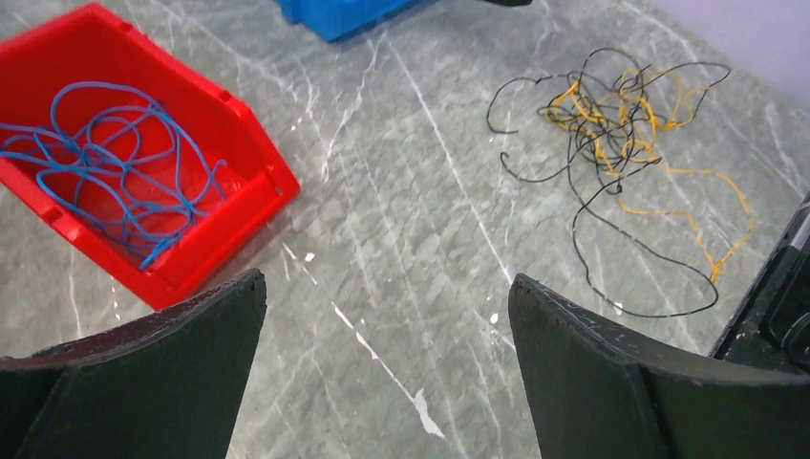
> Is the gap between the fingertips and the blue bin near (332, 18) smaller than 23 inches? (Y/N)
Y
